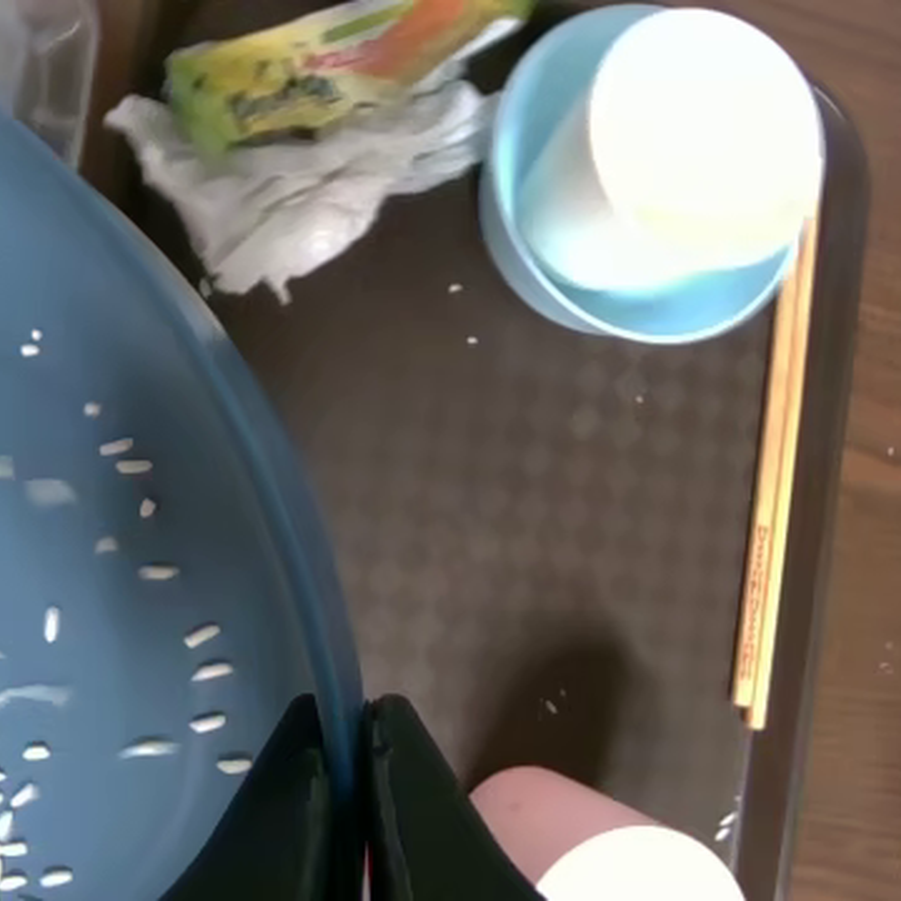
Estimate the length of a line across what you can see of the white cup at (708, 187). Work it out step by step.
Physical size ~ 7.6 cm
Edges: (581, 103), (790, 242)
Apparent size = sqrt((790 - 581)**2 + (242 - 103)**2) = 251 px
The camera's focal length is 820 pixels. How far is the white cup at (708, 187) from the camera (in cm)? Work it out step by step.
Distance = focal length * physical size / apparent size = 820 * 7.6 / 251 = 24.8 cm
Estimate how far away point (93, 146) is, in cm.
29.1
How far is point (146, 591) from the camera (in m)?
0.129
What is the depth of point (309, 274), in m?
0.305
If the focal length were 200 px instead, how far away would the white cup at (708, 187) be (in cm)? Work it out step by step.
Distance = focal length * physical size / apparent size = 200 * 7.6 / 251 = 6.1 cm
